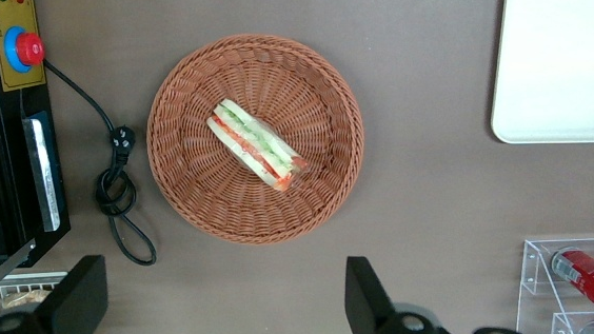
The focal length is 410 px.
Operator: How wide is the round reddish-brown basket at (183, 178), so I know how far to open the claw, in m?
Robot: 0.29 meters
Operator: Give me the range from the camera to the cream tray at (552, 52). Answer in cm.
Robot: 56 centimeters
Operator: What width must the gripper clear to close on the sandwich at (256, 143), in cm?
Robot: 5 centimeters
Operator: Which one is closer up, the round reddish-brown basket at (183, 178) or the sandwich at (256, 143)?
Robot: the sandwich
